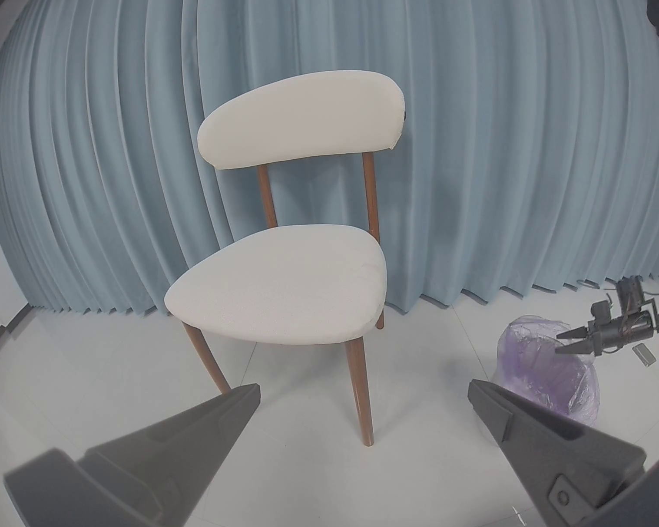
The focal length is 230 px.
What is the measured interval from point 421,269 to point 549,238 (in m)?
0.536

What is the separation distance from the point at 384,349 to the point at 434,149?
676mm

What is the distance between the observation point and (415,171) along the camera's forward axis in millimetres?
580

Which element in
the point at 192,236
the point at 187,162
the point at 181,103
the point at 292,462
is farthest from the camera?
the point at 192,236

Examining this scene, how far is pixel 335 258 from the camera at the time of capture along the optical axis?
1.295 feet

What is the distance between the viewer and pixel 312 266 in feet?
1.253

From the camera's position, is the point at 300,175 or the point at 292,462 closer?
the point at 292,462

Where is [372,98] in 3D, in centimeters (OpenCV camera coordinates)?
(7.3, -32.2, 37.6)

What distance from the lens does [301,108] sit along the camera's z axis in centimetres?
43.7

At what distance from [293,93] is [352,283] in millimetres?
422

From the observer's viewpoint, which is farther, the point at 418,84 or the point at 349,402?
the point at 349,402

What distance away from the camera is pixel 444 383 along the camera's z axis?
22.37 inches

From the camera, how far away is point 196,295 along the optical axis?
0.354m

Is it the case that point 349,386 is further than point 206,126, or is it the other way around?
point 349,386

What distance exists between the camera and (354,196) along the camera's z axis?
2.165ft

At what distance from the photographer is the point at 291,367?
71.0 cm

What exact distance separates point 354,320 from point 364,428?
12.98 inches

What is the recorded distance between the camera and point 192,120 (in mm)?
549

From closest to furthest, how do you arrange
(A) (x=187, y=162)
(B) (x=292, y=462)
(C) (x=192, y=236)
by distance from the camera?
(B) (x=292, y=462), (A) (x=187, y=162), (C) (x=192, y=236)

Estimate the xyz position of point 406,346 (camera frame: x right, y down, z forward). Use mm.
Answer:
(262, 287, 712)

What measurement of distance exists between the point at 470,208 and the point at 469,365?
1.672 feet

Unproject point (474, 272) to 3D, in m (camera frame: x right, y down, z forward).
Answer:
(0.583, 0.031, 0.797)

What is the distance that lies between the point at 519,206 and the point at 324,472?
96.2cm
